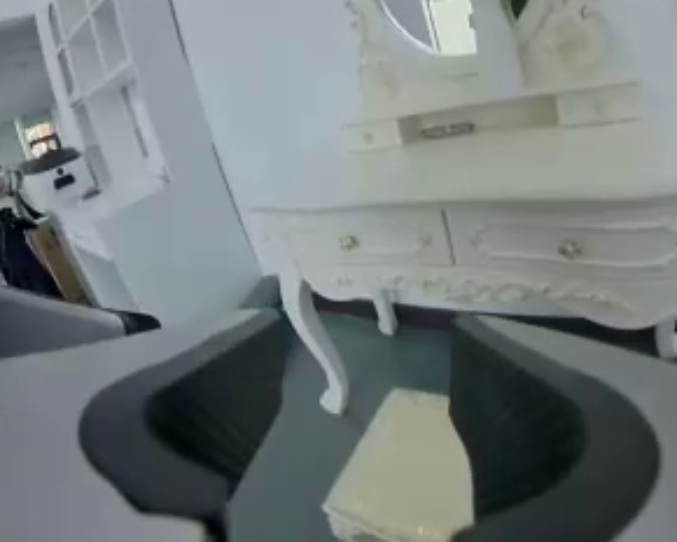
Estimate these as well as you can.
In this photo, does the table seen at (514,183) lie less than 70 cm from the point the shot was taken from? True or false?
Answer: true
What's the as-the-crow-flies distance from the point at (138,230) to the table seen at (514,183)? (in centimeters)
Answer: around 133 cm
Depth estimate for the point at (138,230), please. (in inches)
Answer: around 52 in
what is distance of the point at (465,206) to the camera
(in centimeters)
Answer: around 53 cm
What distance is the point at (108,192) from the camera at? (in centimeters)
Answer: around 157 cm
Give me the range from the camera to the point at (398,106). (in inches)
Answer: around 34 in
